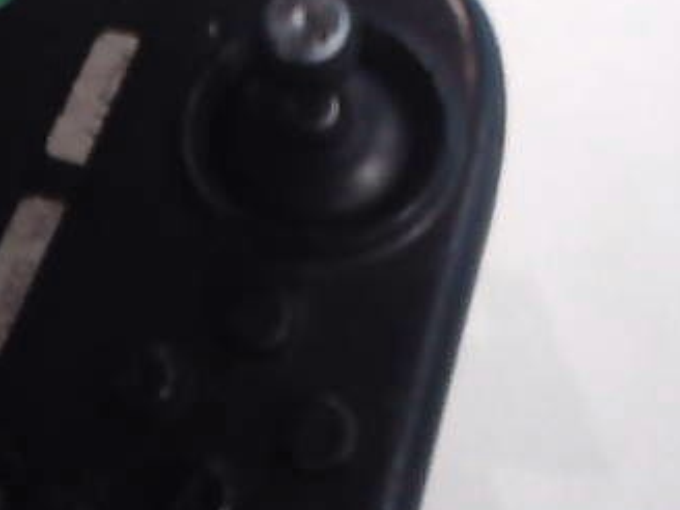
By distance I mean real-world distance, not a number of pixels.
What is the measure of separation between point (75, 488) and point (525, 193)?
0.256 feet

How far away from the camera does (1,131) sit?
0.373 feet

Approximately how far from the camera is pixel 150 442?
9.0cm

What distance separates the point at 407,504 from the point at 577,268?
0.189ft

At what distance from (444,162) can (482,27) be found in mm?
19

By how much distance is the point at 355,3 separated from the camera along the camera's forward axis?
0.347 ft

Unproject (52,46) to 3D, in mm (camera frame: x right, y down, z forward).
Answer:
(-37, -27, 118)

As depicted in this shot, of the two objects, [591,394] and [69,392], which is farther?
[591,394]

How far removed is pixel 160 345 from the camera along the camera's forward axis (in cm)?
9.4

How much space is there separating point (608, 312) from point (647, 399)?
0.48 inches

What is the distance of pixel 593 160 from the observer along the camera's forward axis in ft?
0.462

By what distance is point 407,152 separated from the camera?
99mm

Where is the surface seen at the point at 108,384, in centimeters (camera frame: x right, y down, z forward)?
(-2.3, 1.3, 9.4)

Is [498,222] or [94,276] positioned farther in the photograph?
[498,222]

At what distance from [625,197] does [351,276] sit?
0.196 feet

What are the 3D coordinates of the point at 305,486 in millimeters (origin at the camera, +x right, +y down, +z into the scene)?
(-3, 21, 87)

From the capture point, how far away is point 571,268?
135 mm

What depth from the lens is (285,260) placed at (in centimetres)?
9.5

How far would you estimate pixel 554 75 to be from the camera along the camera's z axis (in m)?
0.146

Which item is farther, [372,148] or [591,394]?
[591,394]

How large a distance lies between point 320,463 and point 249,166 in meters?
0.031

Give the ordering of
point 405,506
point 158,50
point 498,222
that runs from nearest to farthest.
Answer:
point 405,506, point 158,50, point 498,222

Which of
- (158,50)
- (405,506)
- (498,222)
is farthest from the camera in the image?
(498,222)
